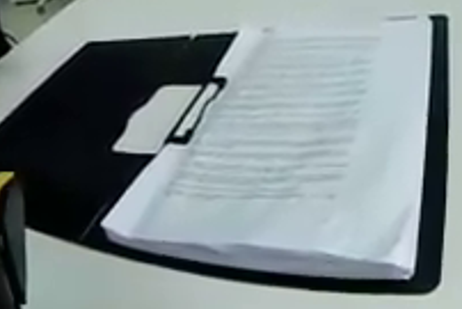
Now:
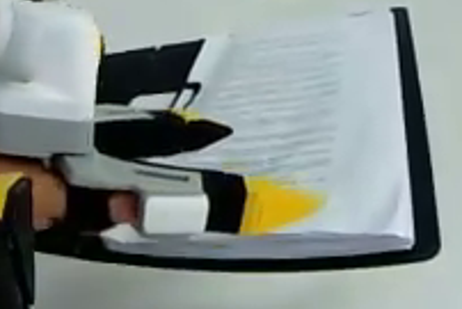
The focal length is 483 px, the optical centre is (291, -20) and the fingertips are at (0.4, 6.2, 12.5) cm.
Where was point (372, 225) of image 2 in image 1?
[373, 251]
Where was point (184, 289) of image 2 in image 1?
[184, 292]
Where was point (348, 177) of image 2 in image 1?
[358, 196]
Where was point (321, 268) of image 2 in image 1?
[319, 289]
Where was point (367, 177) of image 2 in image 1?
[377, 198]
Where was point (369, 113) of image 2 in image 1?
[390, 127]
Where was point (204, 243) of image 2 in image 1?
[208, 249]
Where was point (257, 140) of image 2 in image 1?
[271, 146]
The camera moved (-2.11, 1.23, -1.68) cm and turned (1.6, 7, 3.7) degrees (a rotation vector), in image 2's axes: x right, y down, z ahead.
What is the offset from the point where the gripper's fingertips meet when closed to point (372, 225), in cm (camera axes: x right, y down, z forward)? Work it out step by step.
Same point in image 1: (373, 251)
Lens distortion: too large to triangulate
Estimated depth ≈ 25.6 cm
Right of the camera ≈ 4.8 cm
Down from the camera ≈ 14.5 cm
Offset = (right, down, depth) - fingertips = (4.8, 14.5, 25.6) - (0.4, 6.2, 12.5) = (4.4, 8.3, 13.1) cm
Between the fingers? no
